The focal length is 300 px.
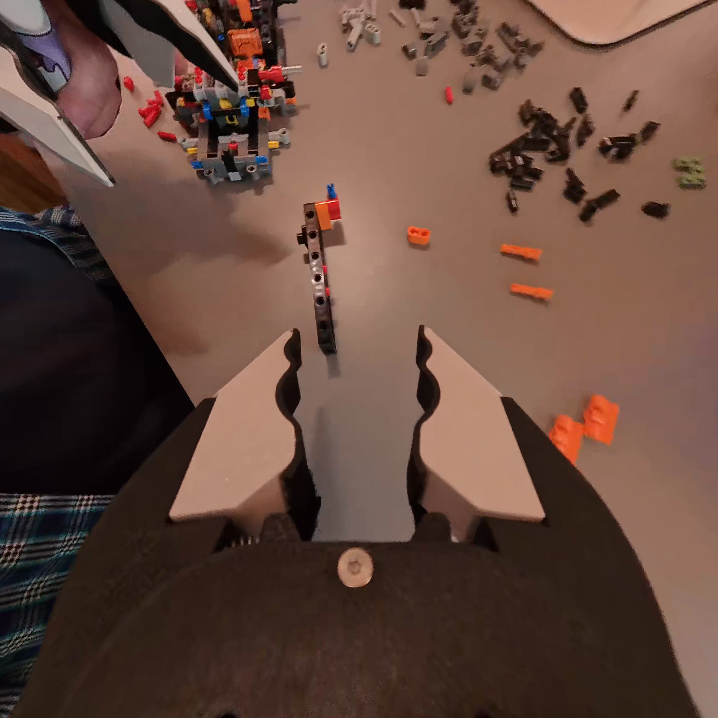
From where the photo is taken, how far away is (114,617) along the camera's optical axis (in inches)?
1.84

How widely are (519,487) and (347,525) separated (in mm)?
128

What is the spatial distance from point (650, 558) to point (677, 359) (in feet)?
0.37

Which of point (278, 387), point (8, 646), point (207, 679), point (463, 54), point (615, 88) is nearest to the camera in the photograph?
point (207, 679)

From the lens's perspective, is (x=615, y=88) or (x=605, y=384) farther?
(x=615, y=88)

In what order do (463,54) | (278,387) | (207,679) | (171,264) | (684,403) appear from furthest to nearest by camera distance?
(463,54)
(171,264)
(684,403)
(278,387)
(207,679)

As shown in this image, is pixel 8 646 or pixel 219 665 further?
pixel 8 646

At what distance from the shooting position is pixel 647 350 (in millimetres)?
185

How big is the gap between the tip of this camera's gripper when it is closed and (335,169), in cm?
16.3

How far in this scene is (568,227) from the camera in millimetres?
212

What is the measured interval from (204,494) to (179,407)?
6.47 inches

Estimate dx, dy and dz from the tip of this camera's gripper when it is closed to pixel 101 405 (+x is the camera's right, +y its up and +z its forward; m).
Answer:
(-0.150, -0.042, 0.022)

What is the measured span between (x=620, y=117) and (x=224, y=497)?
14.26 inches

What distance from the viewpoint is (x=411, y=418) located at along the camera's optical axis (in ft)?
0.60

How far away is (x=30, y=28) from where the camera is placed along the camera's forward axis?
15.2 centimetres

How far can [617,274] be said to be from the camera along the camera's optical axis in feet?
0.66

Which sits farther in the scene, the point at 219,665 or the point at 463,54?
the point at 463,54

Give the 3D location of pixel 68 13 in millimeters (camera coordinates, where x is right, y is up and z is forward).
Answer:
(-162, 193, 168)

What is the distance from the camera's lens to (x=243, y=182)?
0.24 m

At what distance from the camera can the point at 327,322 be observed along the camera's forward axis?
0.595 feet

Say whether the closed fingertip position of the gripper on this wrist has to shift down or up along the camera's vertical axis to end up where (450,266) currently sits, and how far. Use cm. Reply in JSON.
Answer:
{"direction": "up", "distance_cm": 5.0}

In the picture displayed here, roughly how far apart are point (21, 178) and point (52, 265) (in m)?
0.63

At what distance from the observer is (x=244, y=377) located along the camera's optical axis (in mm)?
98

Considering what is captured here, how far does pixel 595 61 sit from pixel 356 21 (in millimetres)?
211

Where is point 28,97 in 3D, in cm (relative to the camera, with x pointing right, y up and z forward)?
(-13.4, 10.6, 12.2)

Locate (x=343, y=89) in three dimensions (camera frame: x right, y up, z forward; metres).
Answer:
(-0.013, 0.236, 0.263)

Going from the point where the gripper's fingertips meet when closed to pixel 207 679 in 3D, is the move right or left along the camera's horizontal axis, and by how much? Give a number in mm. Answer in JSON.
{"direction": "left", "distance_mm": 20}
